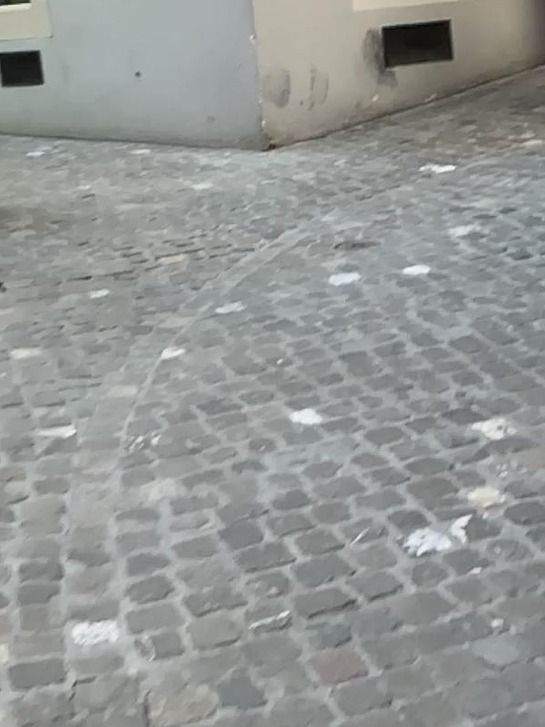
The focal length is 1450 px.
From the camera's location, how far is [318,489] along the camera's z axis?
3.21 metres

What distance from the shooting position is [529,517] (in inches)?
118

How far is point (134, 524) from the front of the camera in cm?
312

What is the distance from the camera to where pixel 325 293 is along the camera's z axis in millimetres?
4640

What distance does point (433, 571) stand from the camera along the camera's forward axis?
2811 millimetres

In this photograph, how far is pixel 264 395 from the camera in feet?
12.5
